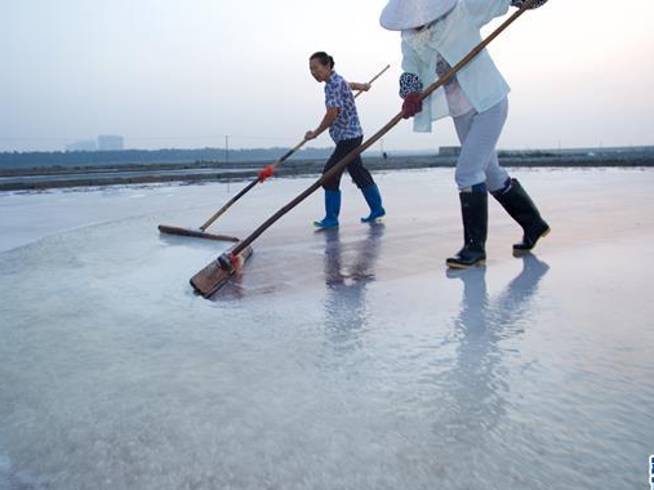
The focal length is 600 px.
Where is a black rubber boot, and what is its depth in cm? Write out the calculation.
Location: (472, 230)
Opposite edges: (465, 268), (479, 185)
Apparent size = sqrt((479 - 465)**2 + (268 - 185)**2) = 84 px
Physical size ~ 39.6 cm
Depth = focal length * physical size / apparent size = 600 * 39.6 / 84 = 282.9 cm
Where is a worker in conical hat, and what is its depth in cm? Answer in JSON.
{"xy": [467, 92], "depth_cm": 284.5}
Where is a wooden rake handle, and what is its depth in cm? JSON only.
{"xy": [423, 93], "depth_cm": 297.2}
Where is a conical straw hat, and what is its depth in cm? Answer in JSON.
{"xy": [417, 4], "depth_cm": 290.6}
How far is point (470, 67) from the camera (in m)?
2.867
